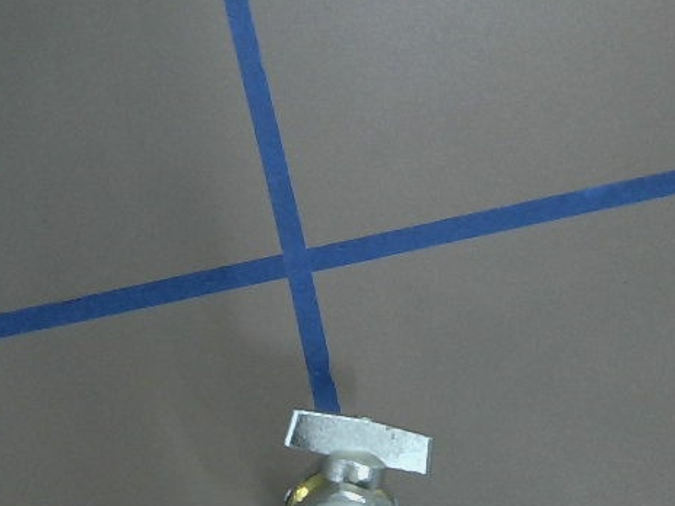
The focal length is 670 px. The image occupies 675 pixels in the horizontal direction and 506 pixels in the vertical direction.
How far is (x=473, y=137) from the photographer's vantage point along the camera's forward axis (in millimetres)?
284

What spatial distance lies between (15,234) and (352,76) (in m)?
0.155

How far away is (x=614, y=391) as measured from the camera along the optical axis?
27.8 cm

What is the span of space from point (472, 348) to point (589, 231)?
69mm

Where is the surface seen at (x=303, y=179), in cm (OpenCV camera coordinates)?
(-1.4, -3.0, 28.0)

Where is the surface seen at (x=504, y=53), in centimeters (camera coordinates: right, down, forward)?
(6.9, -8.4, 28.8)

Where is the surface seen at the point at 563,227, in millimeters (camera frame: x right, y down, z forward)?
(93, -10, 283)

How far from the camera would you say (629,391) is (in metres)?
0.278

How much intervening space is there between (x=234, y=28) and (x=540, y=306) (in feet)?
0.564

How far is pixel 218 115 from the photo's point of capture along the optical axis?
280mm

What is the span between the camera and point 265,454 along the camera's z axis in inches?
10.61

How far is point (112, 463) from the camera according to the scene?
266 mm

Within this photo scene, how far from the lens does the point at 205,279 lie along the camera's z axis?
27.4 centimetres

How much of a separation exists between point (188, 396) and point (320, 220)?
0.297ft

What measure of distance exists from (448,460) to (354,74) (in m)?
0.164

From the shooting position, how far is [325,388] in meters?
0.273

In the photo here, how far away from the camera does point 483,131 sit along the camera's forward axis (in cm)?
28.5

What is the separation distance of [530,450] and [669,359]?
6.9 cm
